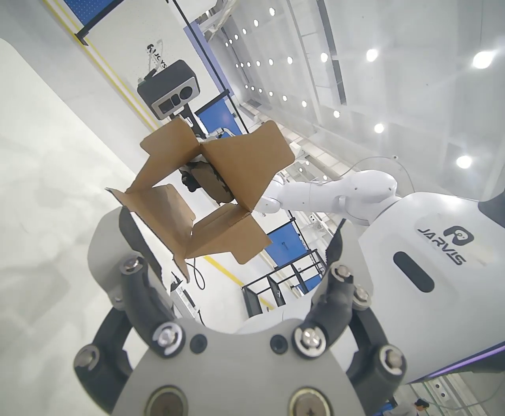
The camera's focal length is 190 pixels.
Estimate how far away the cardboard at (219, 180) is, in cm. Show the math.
True size ≈ 13.1 cm
Edge pixels: (156, 235), (278, 129)
Size in the image = √((278 - 156)² + (235 - 129)²) = 162 px
Depth = focal length × true size / size in the image = 190 × 13.1 / 162 = 15.4 cm
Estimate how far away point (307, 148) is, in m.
5.794
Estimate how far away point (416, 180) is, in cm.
367.3
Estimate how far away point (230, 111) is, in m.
2.848
